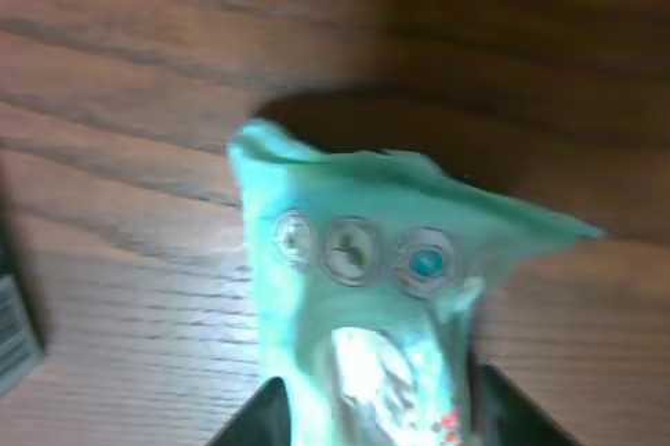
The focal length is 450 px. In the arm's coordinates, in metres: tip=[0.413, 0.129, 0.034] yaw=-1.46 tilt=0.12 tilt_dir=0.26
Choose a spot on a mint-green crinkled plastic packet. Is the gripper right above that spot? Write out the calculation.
Mint-green crinkled plastic packet: pixel (383, 243)
Spot straight below the gripper: (371, 400)
Gap right in the image ~ 0.002 m
Gap up in the image ~ 0.035 m
Image right, in the arm's axes = (cos(yaw), sin(yaw)) = (cos(-1.46), sin(-1.46)) = (0.111, -0.994)
Image up, in the arm's axes = (-sin(yaw), cos(yaw)) = (0.994, 0.111)
Move = gap right * image right + gap up * image up = 0.002 * (0.111, -0.994) + 0.035 * (0.994, 0.111) = (0.035, 0.002) m
Target = tip + move = (0.413, 0.129) + (0.035, 0.002) = (0.448, 0.131) m
Distance to move = sqrt(0.035**2 + 0.002**2) = 0.035 m
Lined up (within 0.02 m)? 0.035 >= 0.02, so no
